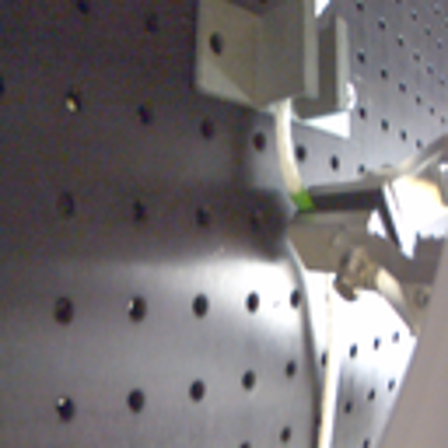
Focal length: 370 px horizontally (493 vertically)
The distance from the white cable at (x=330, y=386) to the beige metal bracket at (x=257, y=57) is 120 mm.
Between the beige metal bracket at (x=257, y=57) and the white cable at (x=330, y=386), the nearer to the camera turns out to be the beige metal bracket.
